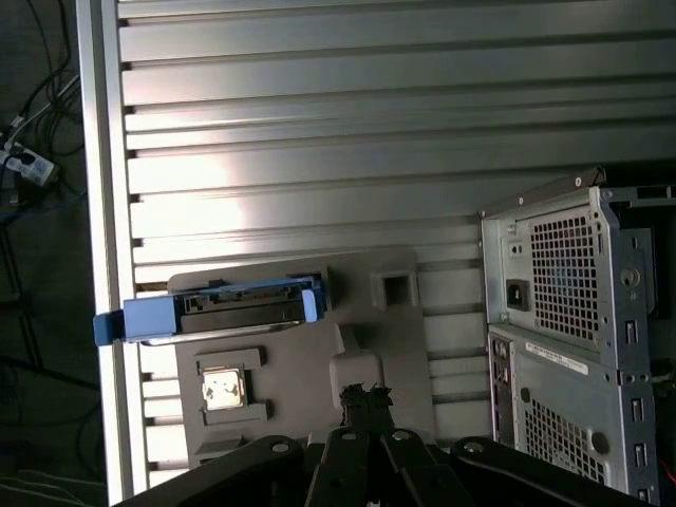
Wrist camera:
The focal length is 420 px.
Q1. Find how much deeper point (2, 258) is than point (596, 58) in this image. Report lengths in inches.
A1. Point (2, 258) is farther by 30.3 inches.

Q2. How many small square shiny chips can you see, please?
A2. Just one.

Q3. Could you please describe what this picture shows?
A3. A black gripper is above a ribbed metal work surface that holds a grey plate with parts on it, next to an open metal computer case.

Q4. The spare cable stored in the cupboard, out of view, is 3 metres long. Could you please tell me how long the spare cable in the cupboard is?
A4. The spare cable is 3 metres long.

Q5. closest to cam between the computer case at (570, 318) and the point at (245, 306)?
A5. The point at (245, 306) is nearer the lens.

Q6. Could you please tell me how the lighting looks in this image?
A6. Uneven, with bright glare on the metal and dark edges.

